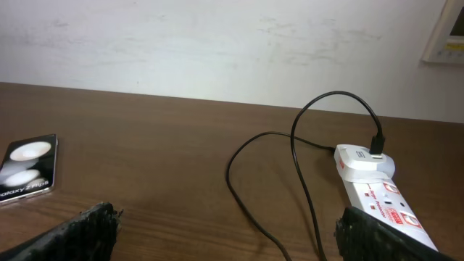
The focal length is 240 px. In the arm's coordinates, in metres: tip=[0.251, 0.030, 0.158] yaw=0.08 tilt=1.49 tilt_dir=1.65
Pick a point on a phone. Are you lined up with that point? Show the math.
Phone: at (30, 159)
Spot straight below the gripper: below the picture
Gap right in the picture ≈ -0.325 m
Gap up in the picture ≈ 0.242 m
Picture right, in the arm's axes = (cos(yaw), sin(yaw)) = (cos(0.08), sin(0.08)) = (0.997, 0.080)
Picture up, in the arm's axes = (-sin(yaw), cos(yaw)) = (-0.080, 0.997)
Move = gap right × picture right + gap up × picture up = -0.325 × (0.997, 0.080) + 0.242 × (-0.080, 0.997) = (-0.343, 0.215) m
New position = tip + move = (0.251, 0.030) + (-0.343, 0.215) = (-0.092, 0.245) m
Length of the move = √((-0.343)² + 0.215²) = 0.405 m
Lined up (within 0.02 m)? 0.405 ≥ 0.02, so no
